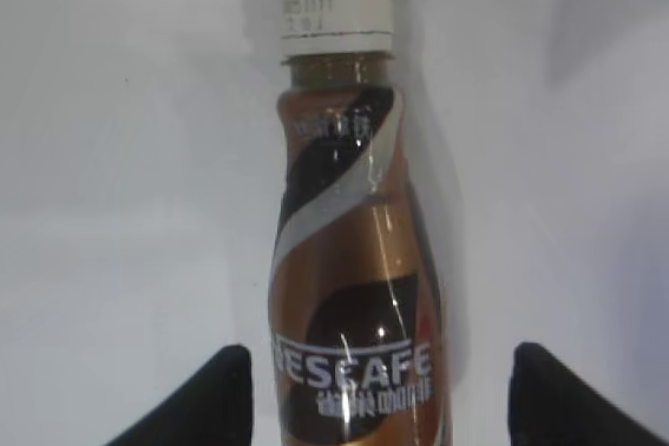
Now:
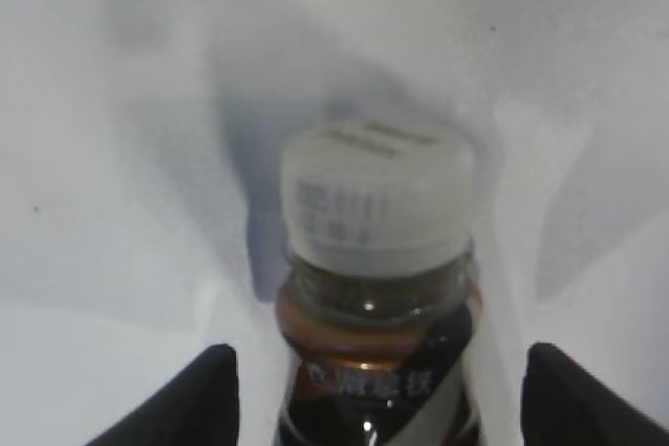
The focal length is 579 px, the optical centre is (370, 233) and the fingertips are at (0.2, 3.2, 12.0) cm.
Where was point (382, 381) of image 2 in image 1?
[338, 122]
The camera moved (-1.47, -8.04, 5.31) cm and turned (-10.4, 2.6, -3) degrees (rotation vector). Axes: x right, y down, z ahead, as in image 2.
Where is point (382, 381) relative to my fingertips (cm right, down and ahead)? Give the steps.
In image 1: (338, 122)
Lens distortion: small
With the camera's turn undone = (338, 122) rotated by (10.4, -2.6, 3) degrees = (318, 5)
Shift in y = 5 - 381 = -376 px
Pixels from centre = 5 - 233 = -228 px
Depth = (focal length * move down - pixels from centre * move ahead) / shift = (579 * (-8.04) - (-228) * 5.31) / (-376) = (-4655.16 - (-1210.68)) / (-376) = -3444.48 / (-376) = 9.2 cm
Right of the camera = (x - centre x) * depth / focal length = (382 - 370) * 9.2 / 579 = 0.2 cm
Down from the camera = (y - centre y) * depth / focal length = (381 - 233) * 9.2 / 579 = 2.4 cm
Offset = (right, down, depth) - fingertips = (0.2, 2.4, 9.2) - (0.2, 3.2, 12.0) = (0.0, -0.8, -2.8) cm
Between the fingers? no
